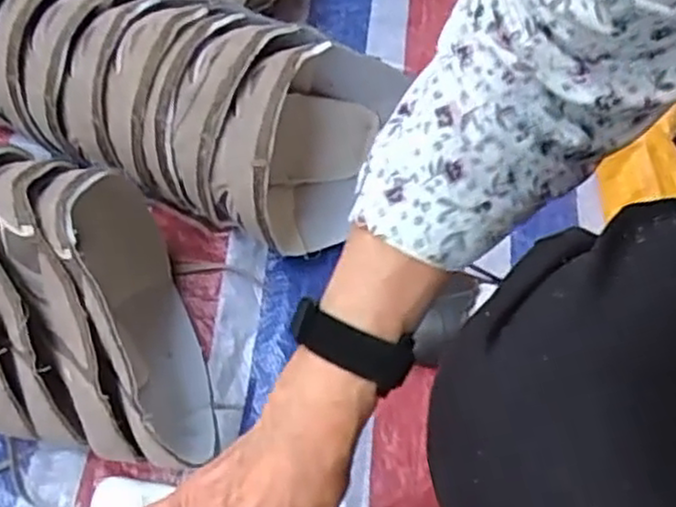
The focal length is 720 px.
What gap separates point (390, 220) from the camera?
0.353 meters

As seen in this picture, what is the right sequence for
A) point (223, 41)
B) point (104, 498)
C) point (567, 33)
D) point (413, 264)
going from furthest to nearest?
point (223, 41), point (104, 498), point (413, 264), point (567, 33)

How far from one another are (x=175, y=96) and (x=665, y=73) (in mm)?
397

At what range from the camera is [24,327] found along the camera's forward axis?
50.1 cm

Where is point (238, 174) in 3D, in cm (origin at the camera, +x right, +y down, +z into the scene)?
(-8.5, -6.7, 60.6)

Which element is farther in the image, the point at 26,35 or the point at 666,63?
the point at 26,35

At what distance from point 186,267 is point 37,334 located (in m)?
0.192

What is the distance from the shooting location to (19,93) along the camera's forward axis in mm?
650

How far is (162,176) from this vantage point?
2.128 ft

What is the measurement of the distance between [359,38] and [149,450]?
552mm

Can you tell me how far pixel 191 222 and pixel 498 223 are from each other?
40.1 centimetres

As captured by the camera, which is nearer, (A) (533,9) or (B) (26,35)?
(A) (533,9)

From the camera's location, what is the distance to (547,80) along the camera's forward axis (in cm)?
32.6

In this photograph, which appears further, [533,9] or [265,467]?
[265,467]

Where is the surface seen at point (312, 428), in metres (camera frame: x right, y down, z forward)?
(-0.013, 0.089, 0.365)

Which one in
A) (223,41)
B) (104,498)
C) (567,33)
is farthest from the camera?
(223,41)

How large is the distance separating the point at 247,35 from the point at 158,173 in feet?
0.478

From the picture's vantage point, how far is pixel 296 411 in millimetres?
368

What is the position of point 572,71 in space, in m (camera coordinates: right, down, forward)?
(0.101, -0.079, 0.320)

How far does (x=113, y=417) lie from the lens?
50.8 cm

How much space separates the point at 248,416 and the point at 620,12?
0.445 metres

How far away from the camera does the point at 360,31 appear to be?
2.865 ft

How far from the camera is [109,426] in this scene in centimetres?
50.7
